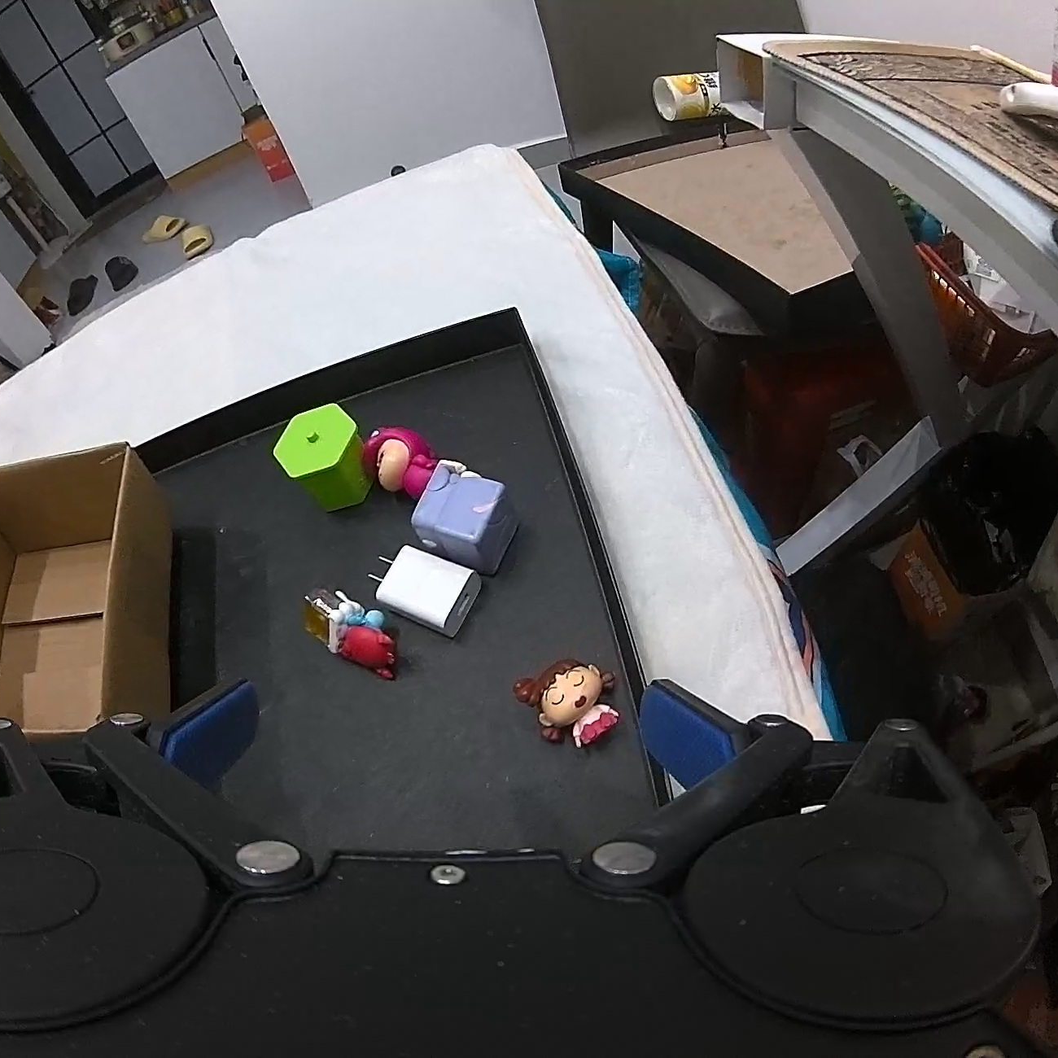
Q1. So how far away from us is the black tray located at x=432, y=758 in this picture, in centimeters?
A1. 27.9 centimeters.

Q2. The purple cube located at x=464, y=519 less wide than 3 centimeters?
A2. No.

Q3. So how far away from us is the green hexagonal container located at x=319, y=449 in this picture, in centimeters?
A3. 33.8 centimeters.

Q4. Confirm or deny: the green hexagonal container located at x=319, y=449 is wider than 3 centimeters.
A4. Yes.

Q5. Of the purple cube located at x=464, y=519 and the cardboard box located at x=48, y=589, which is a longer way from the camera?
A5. The cardboard box.

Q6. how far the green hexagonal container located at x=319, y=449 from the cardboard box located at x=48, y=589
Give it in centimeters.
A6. 22.6 centimeters.

